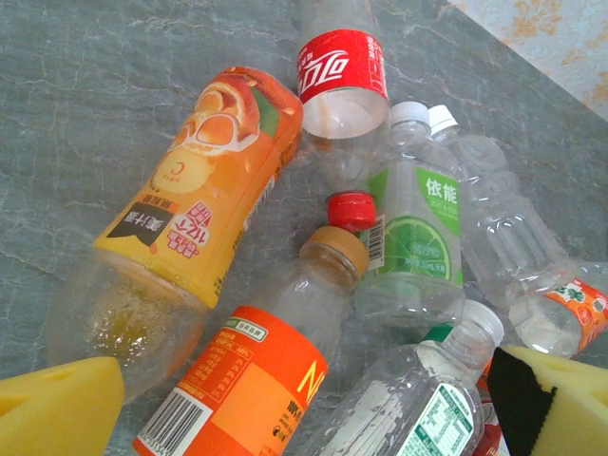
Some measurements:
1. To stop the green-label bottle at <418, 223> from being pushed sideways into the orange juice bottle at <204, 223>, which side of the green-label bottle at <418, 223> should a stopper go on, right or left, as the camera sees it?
left
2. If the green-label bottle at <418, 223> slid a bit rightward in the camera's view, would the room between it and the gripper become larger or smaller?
larger
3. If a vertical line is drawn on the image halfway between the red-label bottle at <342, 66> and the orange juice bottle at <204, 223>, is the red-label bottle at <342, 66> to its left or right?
right
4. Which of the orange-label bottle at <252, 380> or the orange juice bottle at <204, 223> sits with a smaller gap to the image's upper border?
the orange juice bottle
